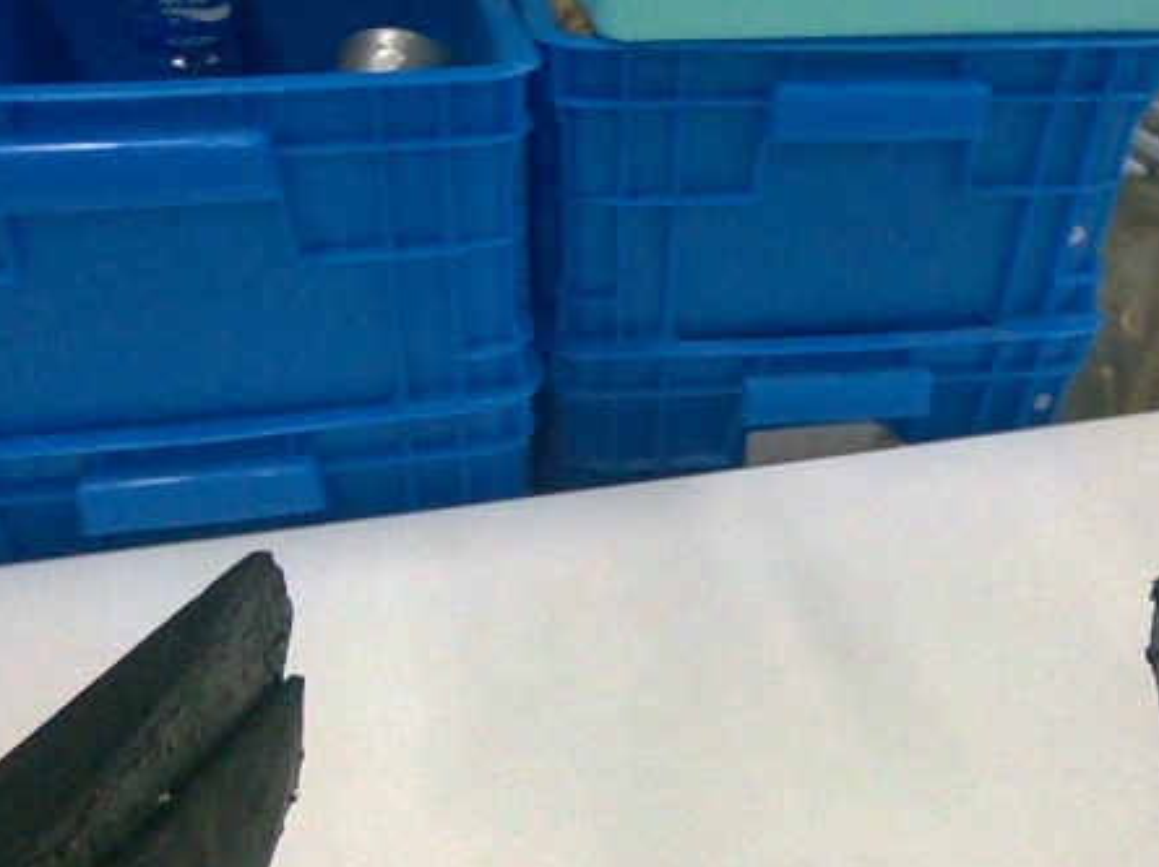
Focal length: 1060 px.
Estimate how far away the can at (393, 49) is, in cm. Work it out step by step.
Physical size ≈ 6.3 cm
Endpoints: (342, 49), (446, 49)
Size in pixels = 446 - 342 = 104 px
Depth = focal length · physical size / size in pixels = 1060 · 6.3 / 104 = 64.2 cm
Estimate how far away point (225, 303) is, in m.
0.45
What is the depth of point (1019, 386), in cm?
60.3
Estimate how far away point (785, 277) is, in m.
0.54
